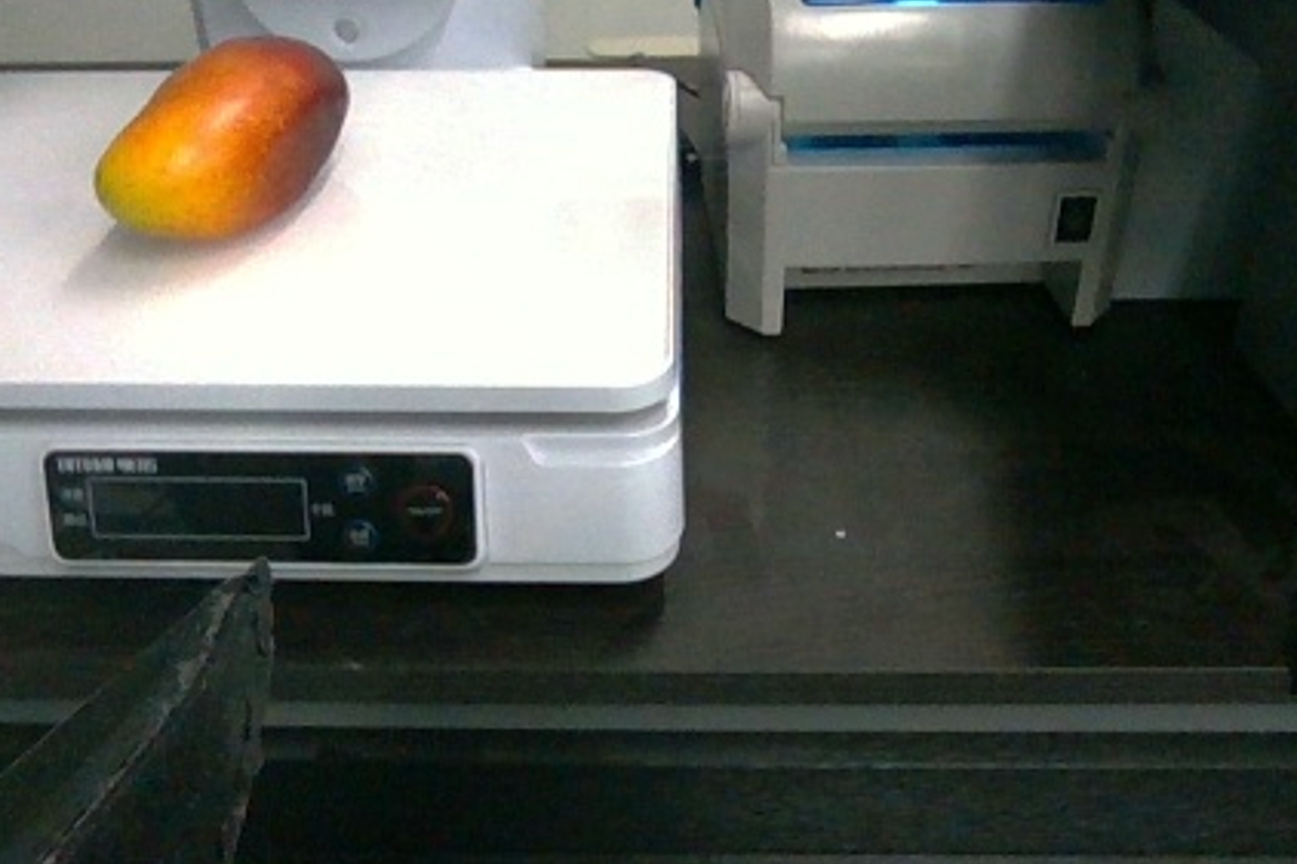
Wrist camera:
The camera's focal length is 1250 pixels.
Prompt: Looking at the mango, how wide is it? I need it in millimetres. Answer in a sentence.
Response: The mango has a width of 61 mm.

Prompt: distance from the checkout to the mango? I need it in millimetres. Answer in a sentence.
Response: The distance from the checkout to the mango is 315 mm.

